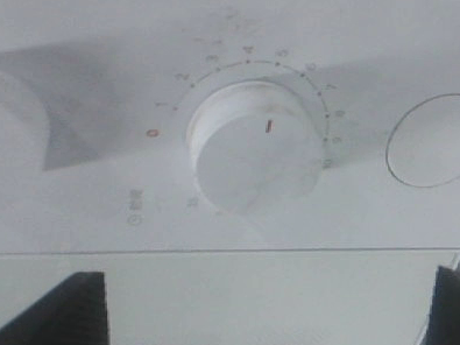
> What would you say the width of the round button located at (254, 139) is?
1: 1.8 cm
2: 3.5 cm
2
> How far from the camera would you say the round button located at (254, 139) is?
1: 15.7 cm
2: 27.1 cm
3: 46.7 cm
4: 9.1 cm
1
